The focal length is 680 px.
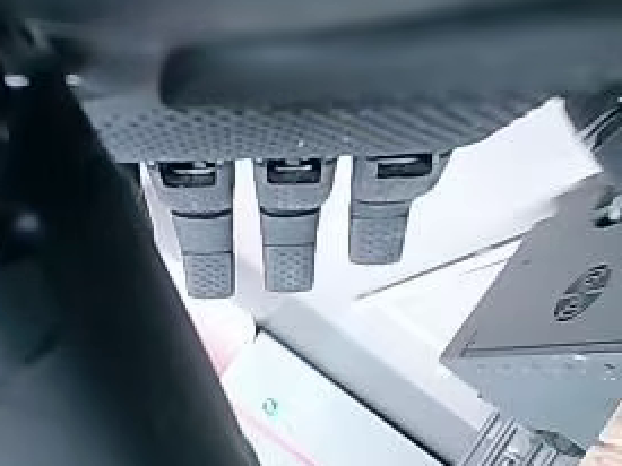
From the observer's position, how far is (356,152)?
0.10 m

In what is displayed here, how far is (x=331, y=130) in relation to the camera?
93 mm

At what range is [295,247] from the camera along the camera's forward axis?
0.17 metres

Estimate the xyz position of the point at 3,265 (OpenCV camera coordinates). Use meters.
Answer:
(-0.024, 0.002, 0.052)

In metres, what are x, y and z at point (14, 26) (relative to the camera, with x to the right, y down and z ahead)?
(-0.023, -0.016, 0.054)

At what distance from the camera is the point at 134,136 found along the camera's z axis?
87 millimetres

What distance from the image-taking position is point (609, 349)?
92.1cm

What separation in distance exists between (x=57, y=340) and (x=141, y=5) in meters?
0.03

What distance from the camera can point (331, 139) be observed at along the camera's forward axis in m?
0.10

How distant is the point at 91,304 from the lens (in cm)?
5.8

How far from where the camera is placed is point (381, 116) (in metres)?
0.09

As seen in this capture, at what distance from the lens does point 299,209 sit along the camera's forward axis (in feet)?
0.51

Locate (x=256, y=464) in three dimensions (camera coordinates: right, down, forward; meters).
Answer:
(-0.007, 0.028, 0.081)
